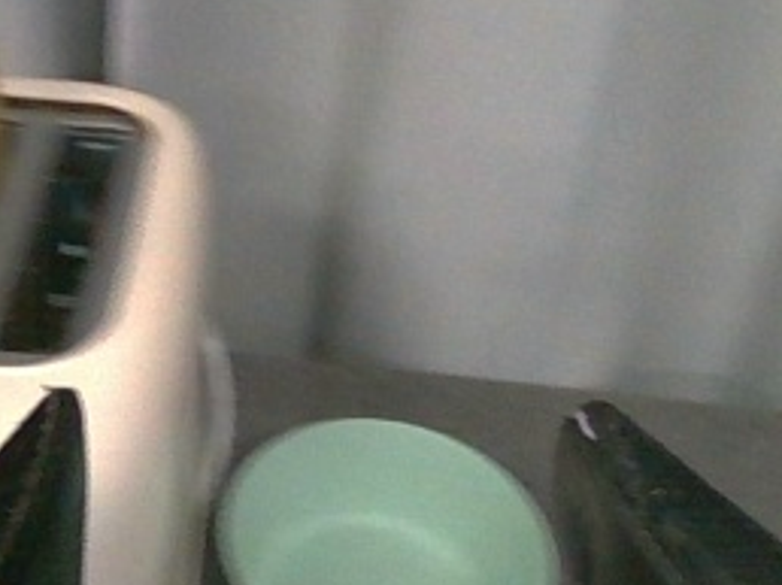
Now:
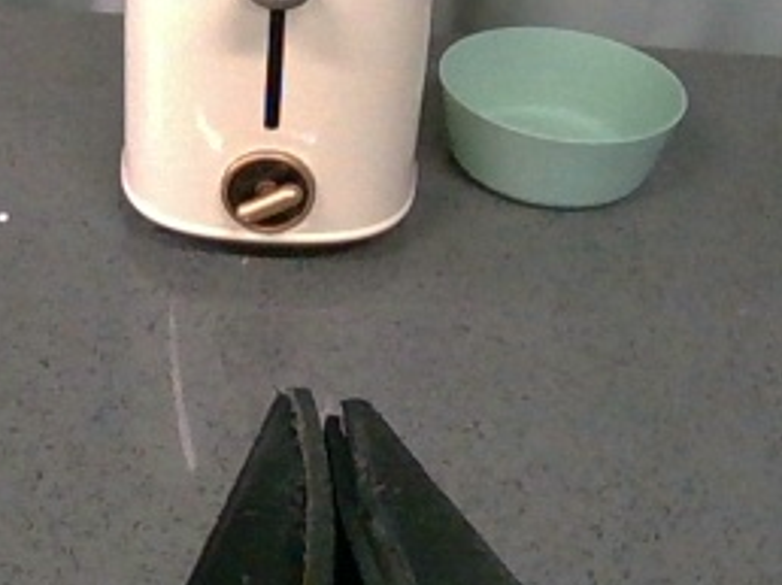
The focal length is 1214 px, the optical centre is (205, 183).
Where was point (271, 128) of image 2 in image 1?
out of view
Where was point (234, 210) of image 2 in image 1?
out of view
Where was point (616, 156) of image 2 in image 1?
out of view
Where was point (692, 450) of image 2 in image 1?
out of view
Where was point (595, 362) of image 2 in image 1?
out of view
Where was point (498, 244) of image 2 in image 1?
out of view
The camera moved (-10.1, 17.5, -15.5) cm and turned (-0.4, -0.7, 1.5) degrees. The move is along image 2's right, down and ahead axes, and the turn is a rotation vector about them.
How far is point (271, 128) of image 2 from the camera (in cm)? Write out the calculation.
In image 1: out of view, so can't triangulate
Depth by eye: about 49.6 cm
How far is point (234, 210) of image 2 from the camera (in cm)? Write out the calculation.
In image 1: out of view, so can't triangulate
Depth by eye: about 51.2 cm
